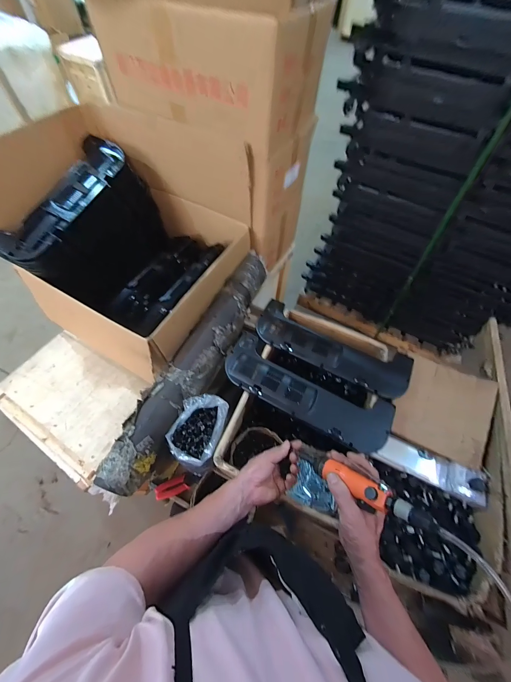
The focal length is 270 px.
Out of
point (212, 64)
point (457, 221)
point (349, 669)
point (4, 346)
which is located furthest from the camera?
point (4, 346)

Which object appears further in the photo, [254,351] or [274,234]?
[274,234]

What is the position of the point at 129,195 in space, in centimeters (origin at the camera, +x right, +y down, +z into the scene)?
(-43.5, -50.2, 92.9)

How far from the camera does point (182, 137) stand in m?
0.848

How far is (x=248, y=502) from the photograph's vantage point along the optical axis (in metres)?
0.524

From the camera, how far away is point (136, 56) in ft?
2.358

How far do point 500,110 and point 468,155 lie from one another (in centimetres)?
13.4

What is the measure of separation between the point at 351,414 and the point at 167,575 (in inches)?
21.14

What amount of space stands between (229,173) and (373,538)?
3.251ft

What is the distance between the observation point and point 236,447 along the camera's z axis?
31.29 inches

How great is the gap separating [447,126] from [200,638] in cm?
145.0

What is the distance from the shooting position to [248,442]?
81.3cm

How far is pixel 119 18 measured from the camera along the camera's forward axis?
665mm

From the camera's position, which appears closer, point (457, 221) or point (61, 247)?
point (61, 247)

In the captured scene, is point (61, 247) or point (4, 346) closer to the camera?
point (61, 247)

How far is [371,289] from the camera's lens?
174.6cm

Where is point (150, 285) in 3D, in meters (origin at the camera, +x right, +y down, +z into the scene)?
(-0.408, -0.214, 1.043)

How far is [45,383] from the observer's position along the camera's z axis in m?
0.961

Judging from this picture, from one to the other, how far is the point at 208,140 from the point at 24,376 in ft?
3.321

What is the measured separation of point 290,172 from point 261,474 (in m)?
0.924

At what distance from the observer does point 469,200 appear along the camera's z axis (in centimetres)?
106.1

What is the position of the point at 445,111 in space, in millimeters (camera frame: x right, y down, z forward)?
(661, -795, 936)

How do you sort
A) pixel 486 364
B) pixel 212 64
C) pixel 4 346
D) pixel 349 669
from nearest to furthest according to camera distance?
pixel 349 669 < pixel 212 64 < pixel 486 364 < pixel 4 346
